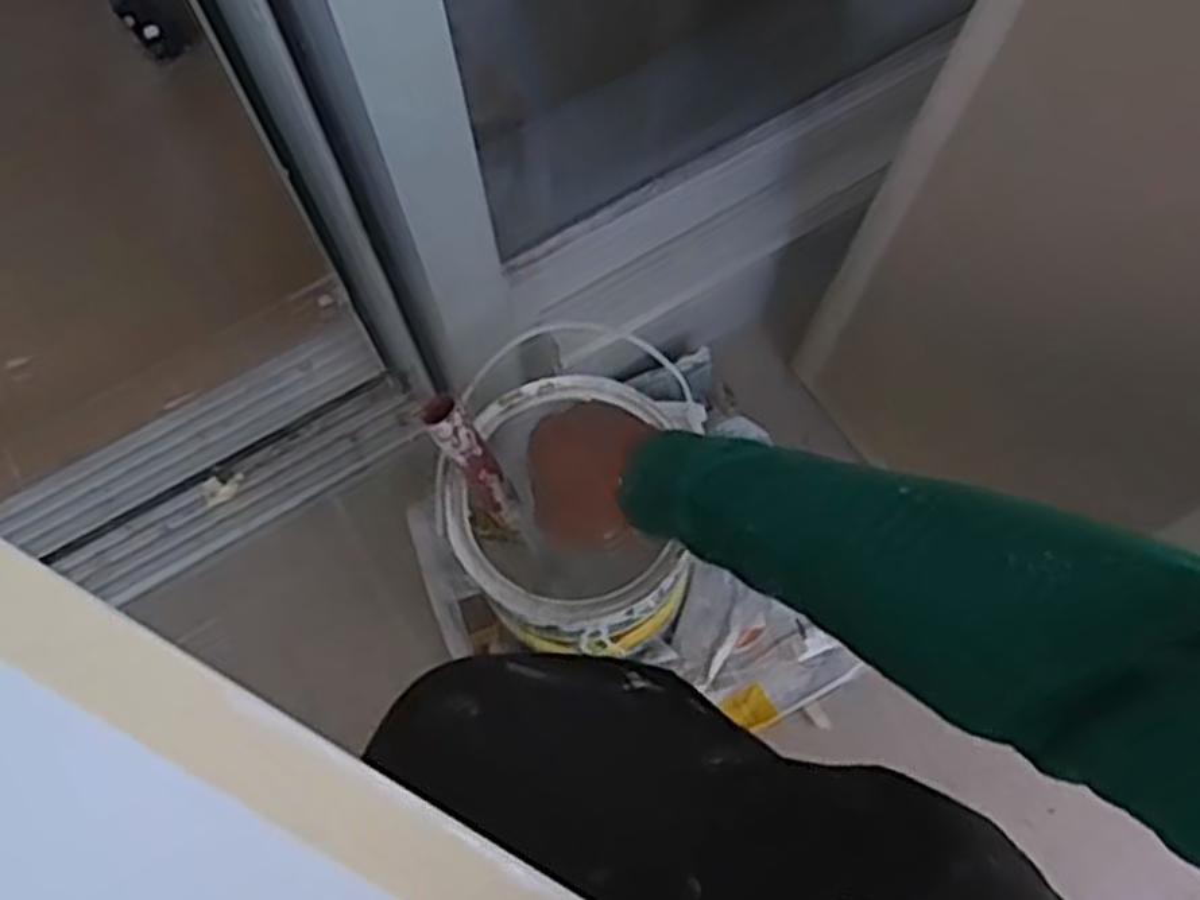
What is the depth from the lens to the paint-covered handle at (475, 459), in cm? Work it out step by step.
Edges: (432, 398), (513, 527)
Actual size across the line of sight ≈ 9.7 cm
Size in the image = √((513 − 432)² + (527 − 398)²) = 152 px
Focal length ≈ 1070 px
Distance from the camera = focal length × actual size / size in the image = 1070 × 9.7 / 152 = 68.3 cm
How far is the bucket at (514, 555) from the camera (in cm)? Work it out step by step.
Edges: (570, 320), (570, 652)
Actual size across the line of sight ≈ 24.2 cm
Size in the image = 652 − 320 = 332 px
Distance from the camera = focal length × actual size / size in the image = 1070 × 24.2 / 332 = 78.0 cm
